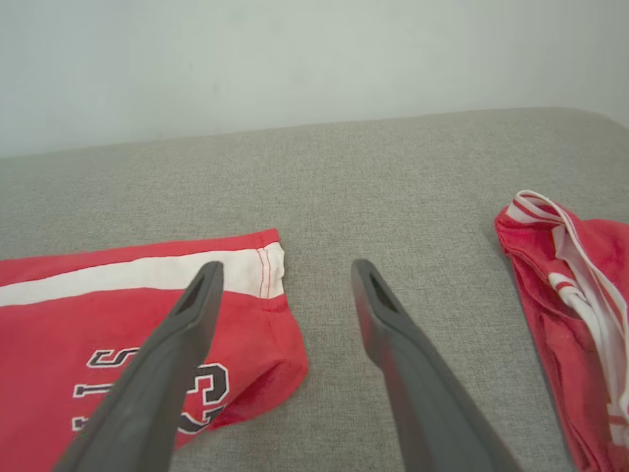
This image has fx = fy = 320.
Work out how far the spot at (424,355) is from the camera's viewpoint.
7.2 cm

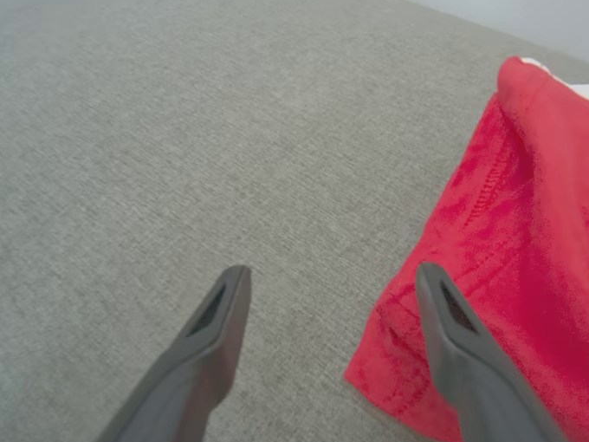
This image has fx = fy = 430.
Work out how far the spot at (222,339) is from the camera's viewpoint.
8.8 cm

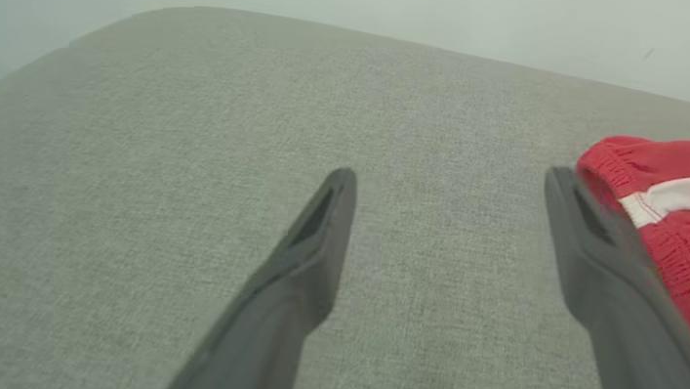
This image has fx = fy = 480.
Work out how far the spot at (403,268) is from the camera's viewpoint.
23.0 cm

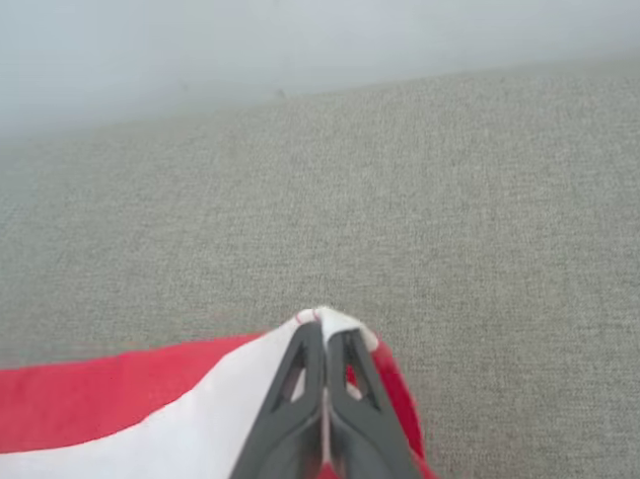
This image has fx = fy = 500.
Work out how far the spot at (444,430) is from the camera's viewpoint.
16.9 cm

